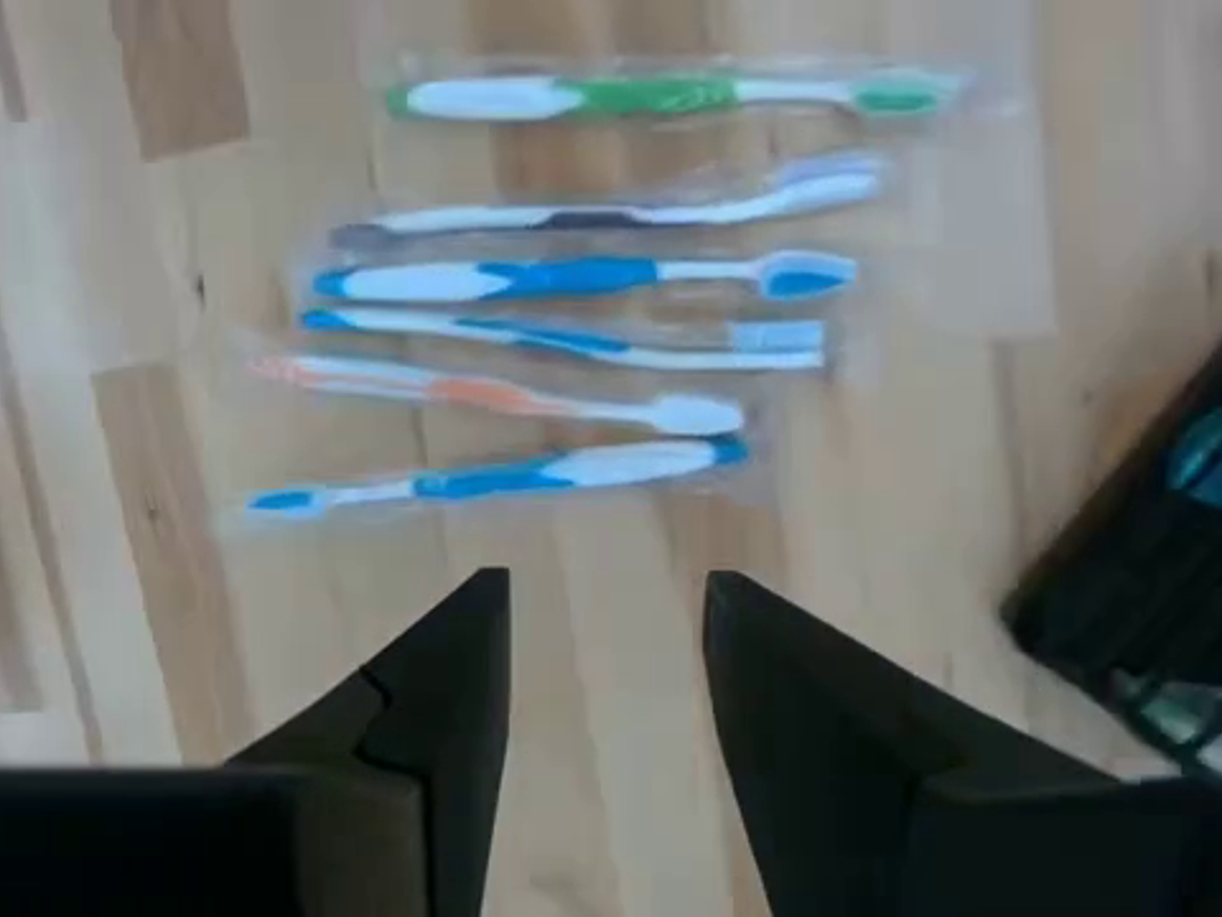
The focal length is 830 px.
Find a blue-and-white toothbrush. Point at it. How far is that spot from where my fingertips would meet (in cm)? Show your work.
Where the fingertips would meet: at (610, 602), depth: about 10.9 cm
Blue-and-white toothbrush: at (793, 276), depth: about 27.6 cm
Ahead = object depth - fingertip depth = 27.6 - 10.9 = 16.7 cm
Right of the fingertips: about 7.7 cm
Down from the fingertips: about -8.0 cm
Straight-line distance = sqrt(ahead^2 + right^2 + down^2) = sqrt(16.7^2 + 7.7^2 + (-8.0)^2) = 20.1 cm
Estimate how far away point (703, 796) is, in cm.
31.3
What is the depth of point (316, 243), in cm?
30.6
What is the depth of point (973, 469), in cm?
27.9
